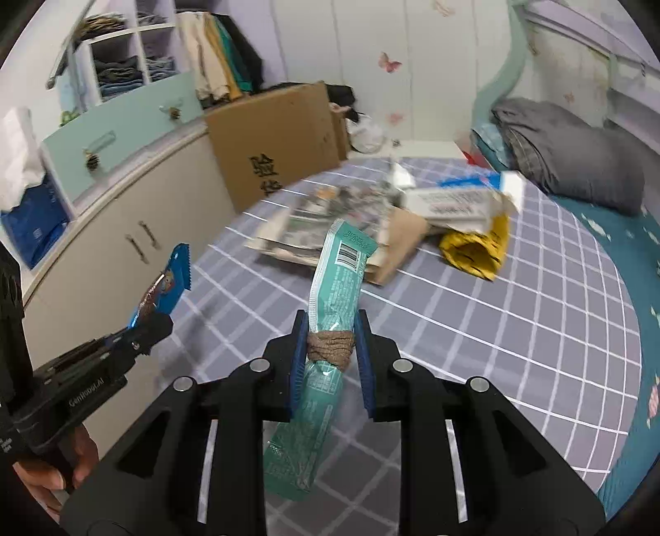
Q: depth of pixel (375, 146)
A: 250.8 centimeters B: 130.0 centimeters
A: B
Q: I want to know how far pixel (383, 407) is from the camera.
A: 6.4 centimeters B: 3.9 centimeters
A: A
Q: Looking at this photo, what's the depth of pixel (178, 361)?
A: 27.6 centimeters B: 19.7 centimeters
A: B
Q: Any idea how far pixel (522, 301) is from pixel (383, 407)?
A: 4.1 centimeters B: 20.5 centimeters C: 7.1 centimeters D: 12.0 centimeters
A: B
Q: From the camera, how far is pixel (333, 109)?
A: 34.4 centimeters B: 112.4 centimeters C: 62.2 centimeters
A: B
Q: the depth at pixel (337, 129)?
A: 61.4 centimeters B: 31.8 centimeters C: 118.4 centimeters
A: C
